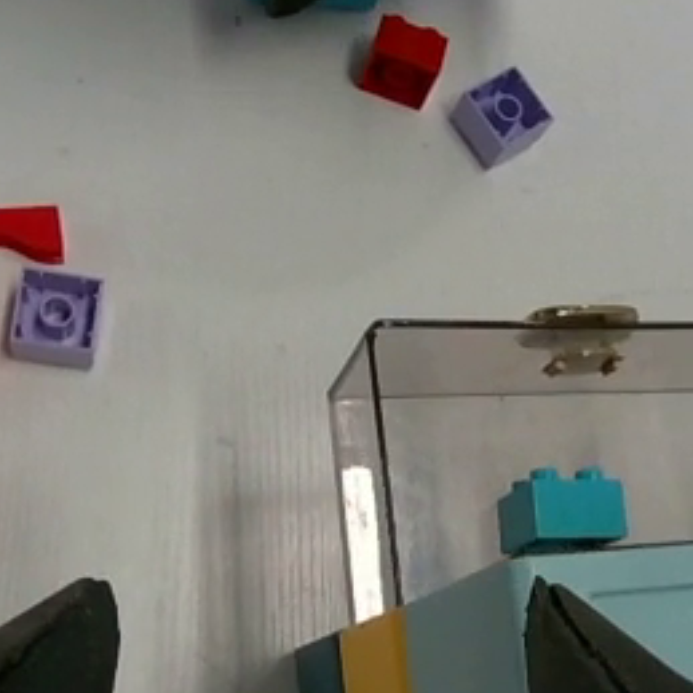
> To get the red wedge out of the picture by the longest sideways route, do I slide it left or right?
right
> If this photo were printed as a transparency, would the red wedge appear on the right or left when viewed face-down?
right
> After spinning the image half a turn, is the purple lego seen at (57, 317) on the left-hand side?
no
